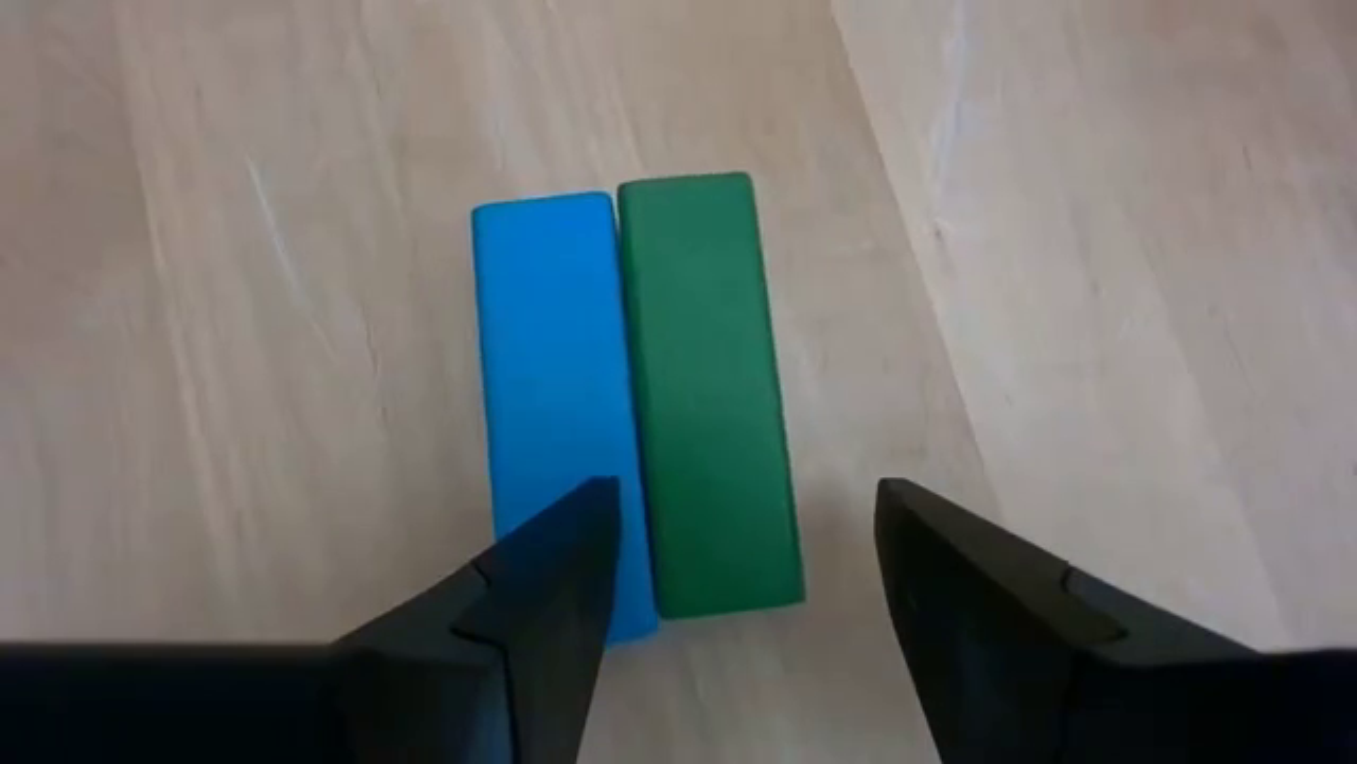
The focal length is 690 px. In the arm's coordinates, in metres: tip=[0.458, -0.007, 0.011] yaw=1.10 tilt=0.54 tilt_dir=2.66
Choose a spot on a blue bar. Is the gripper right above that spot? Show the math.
Blue bar: at (556, 404)
Going straight down, the gripper lands at: (749, 501)
Gap right in the picture ≈ -0.031 m
Gap up in the picture ≈ 0.014 m
Picture right, in the arm's axes = (cos(yaw), sin(yaw)) = (cos(1.10), sin(1.10)) = (0.454, 0.891)
Picture up, in the arm's axes = (-sin(yaw), cos(yaw)) = (-0.891, 0.454)
Move = gap right × picture right + gap up × picture up = -0.031 × (0.454, 0.891) + 0.014 × (-0.891, 0.454) = (-0.027, -0.021) m
Target = tip + move = (0.458, -0.007) + (-0.027, -0.021) = (0.431, -0.028) m
Distance to move = √((-0.027)² + (-0.021)²) = 0.034 m
Lined up (within 0.02 m)? 0.034 ≥ 0.02, so no
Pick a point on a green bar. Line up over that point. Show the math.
Green bar: at (711, 393)
Going straight down, the gripper lands at: (749, 501)
Gap right in the picture ≈ -0.007 m
Gap up in the picture ≈ 0.016 m
Picture right, in the arm's axes = (cos(yaw), sin(yaw)) = (cos(1.10), sin(1.10)) = (0.454, 0.891)
Picture up, in the arm's axes = (-sin(yaw), cos(yaw)) = (-0.891, 0.454)
Move = gap right × picture right + gap up × picture up = -0.007 × (0.454, 0.891) + 0.016 × (-0.891, 0.454) = (-0.017, 0.001) m
Target = tip + move = (0.458, -0.007) + (-0.017, 0.001) = (0.441, -0.006) m
Distance to move = √((-0.017)² + 0.001²) = 0.017 m
Lined up before the move (within 0.02 m)? 0.017 < 0.02, so yes
